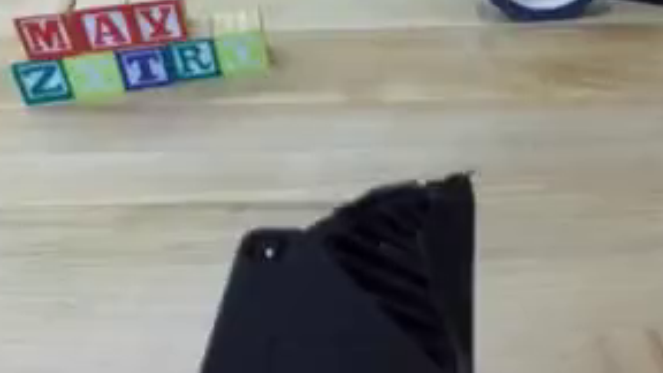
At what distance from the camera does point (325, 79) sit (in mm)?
547

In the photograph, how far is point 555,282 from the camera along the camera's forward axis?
1.275 feet

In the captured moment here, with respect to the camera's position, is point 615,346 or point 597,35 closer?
point 615,346

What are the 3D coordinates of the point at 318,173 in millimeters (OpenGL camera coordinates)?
(-6, 7, -473)

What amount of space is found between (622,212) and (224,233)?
0.205m

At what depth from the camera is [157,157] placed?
0.503m

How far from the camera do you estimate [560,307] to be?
0.377 m

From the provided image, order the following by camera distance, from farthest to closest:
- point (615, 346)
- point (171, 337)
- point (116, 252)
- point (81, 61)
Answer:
point (81, 61) > point (116, 252) > point (171, 337) > point (615, 346)

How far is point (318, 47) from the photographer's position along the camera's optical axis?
0.579 metres

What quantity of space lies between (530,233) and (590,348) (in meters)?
0.076

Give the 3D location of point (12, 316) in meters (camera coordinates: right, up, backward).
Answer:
(-0.144, -0.059, -0.421)

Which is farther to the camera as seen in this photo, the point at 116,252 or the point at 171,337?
the point at 116,252

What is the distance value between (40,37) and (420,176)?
24.7 centimetres

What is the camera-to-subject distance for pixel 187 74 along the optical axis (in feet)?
1.838

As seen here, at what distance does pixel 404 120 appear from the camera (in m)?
0.502

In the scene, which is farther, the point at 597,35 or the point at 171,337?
the point at 597,35

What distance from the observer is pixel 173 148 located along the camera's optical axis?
50.9 centimetres

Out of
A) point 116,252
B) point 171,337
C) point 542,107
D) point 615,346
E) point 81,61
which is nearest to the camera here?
point 615,346

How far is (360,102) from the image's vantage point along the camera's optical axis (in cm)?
52.2

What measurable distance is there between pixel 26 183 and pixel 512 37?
311 millimetres

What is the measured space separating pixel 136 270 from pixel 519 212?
0.628 feet

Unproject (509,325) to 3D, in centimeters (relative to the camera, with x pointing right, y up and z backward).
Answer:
(8.0, -6.3, -37.4)

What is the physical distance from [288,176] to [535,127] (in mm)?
145
